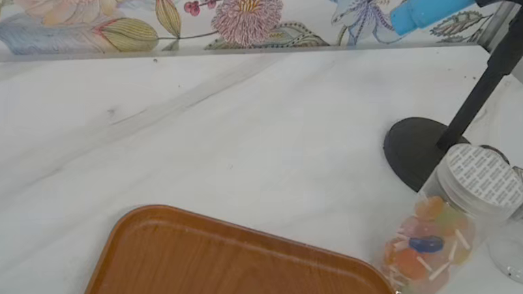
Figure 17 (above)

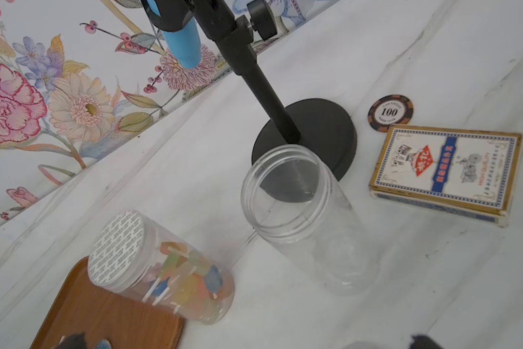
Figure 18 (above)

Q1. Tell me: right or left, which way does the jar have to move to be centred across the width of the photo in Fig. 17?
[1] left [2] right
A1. [1]

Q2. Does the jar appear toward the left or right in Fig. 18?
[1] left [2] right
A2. [1]

